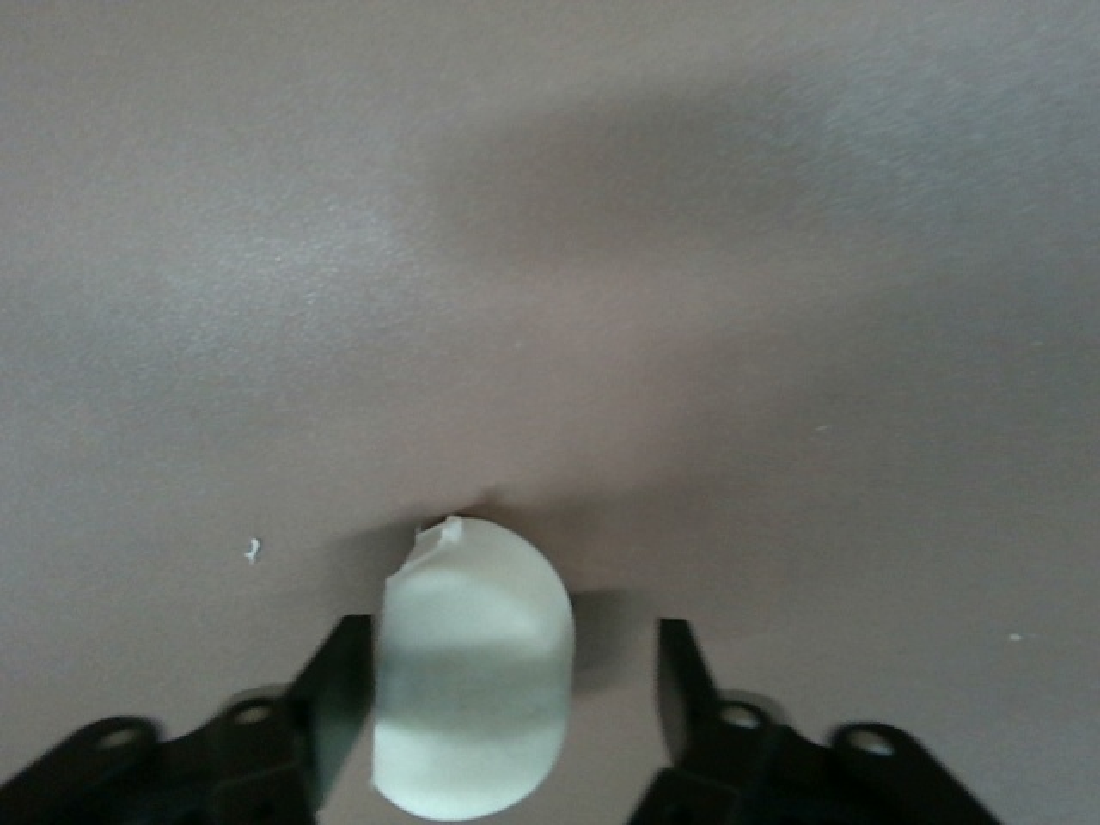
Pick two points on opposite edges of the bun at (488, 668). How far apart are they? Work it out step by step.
True size ≈ 4.3 cm
Opposite edges: (376, 666), (573, 671)
Size in pixels = √((573 − 376)² + (671 − 666)²) = 197 px
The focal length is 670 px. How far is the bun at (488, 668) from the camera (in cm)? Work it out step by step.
Distance = focal length × true size / size in pixels = 670 × 4.3 / 197 = 14.6 cm
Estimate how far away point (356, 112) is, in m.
0.141
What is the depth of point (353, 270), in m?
0.150
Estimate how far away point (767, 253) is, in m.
0.148
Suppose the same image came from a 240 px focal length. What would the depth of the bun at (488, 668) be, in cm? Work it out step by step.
Distance = focal length × true size / size in pixels = 240 × 4.3 / 197 = 5.2 cm
